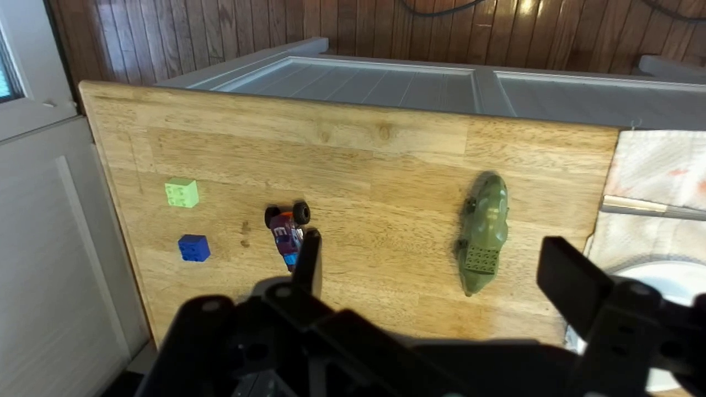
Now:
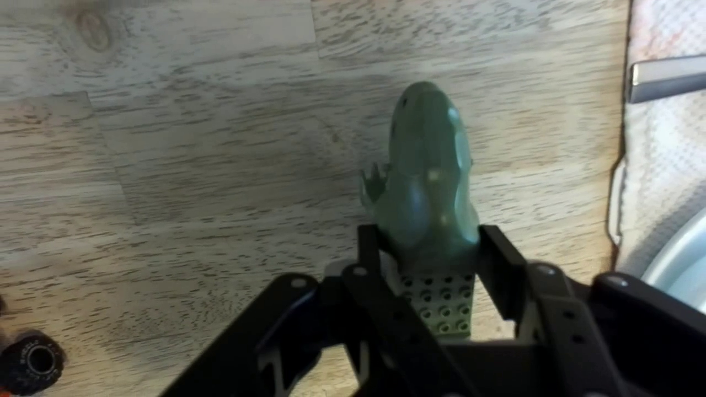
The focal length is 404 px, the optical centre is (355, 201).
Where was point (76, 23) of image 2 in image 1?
[379, 129]
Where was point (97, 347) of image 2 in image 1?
[334, 242]
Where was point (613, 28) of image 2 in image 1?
[598, 177]
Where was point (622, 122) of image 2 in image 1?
[596, 217]
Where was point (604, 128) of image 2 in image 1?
[586, 217]
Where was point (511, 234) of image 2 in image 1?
[529, 251]
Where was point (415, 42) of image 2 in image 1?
[505, 163]
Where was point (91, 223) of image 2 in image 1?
[354, 195]
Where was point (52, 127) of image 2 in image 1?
[356, 159]
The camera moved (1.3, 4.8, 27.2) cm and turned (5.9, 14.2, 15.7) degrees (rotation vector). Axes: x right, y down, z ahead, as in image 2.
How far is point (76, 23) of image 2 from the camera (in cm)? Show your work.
Same point in image 1: (379, 129)
Lens distortion: small
Without the rotation = (379, 129) rotated by (-5.9, -14.2, -15.7) degrees = (264, 180)
Disparity in x = 264 - 76 = 188 px
Pixels from centre = 264 - 355 = -91 px
Depth = (focal length × move right - pixels from centre × move ahead) / disparity = (404 × 1.3 - (-91) × 27.2) / 188 = (525.2 - (-2475.2)) / 188 = 3000.4 / 188 = 16.0 cm
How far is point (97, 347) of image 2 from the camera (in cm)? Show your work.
Same point in image 1: (334, 242)
Lens distortion: small
Without the rotation = (334, 242) rotated by (-5.9, -14.2, -15.7) degrees = (249, 306)
Disparity in x = 249 - 97 = 152 px
Pixels from centre = 249 - 355 = -106 px
Depth = (focal length × move right - pixels from centre × move ahead) / disparity = (404 × 1.3 - (-106) × 27.2) / 152 = (525.2 - (-2883.2)) / 152 = 3408.4 / 152 = 22.4 cm
